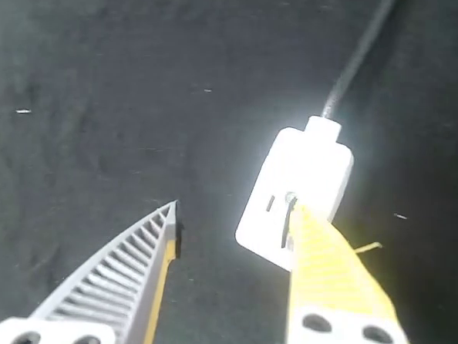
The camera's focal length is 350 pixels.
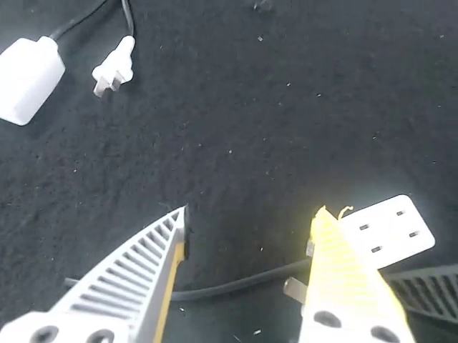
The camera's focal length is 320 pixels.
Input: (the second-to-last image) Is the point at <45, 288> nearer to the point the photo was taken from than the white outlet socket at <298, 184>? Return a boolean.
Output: False
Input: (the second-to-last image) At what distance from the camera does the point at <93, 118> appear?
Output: 8.0in, roughly.
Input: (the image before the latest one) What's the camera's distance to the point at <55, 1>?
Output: Approximately 9.0in.
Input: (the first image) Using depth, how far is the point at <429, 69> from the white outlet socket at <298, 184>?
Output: About 2.5in.
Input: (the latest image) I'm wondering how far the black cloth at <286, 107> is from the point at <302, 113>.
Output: Looks like 0.4in.
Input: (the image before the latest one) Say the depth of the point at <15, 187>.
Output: That's 9.1in.
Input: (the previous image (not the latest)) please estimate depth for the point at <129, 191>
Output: I'd estimate 7.4in.
